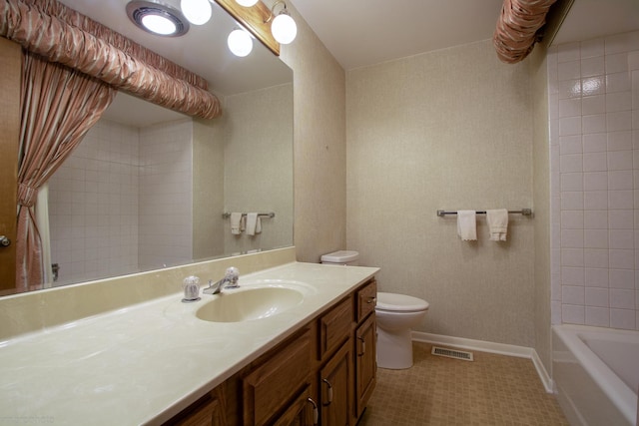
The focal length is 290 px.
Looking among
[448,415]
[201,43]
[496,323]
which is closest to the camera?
[201,43]

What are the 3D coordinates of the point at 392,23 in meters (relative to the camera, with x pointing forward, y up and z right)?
(2.00, 1.33, 0.51)

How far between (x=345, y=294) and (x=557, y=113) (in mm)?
1698

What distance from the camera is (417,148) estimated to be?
239cm

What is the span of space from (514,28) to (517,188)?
105 cm

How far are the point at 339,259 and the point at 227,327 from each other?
1.40 m

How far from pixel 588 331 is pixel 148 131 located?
234cm

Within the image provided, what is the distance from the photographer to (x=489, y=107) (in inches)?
85.8

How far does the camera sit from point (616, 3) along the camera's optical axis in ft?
4.50

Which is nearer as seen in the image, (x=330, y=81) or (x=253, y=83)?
(x=253, y=83)

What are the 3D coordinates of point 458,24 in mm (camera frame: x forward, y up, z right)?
(2012, 1327, 979)

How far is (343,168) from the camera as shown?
261 centimetres

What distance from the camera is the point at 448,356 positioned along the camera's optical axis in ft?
6.91

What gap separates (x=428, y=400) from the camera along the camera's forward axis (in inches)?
63.6

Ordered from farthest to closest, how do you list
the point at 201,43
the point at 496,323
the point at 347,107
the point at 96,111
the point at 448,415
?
the point at 347,107
the point at 496,323
the point at 448,415
the point at 201,43
the point at 96,111

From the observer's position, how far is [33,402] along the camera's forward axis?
430 mm

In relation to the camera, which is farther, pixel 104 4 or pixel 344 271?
pixel 344 271

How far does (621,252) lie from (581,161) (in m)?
0.55

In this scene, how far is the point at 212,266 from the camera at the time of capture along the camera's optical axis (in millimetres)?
1192

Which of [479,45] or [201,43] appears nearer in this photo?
[201,43]

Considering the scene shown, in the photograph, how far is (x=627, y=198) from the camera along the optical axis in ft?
5.16

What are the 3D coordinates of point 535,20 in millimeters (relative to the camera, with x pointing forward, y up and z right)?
(1479, 996, 1118)

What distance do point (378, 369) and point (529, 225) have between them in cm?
149
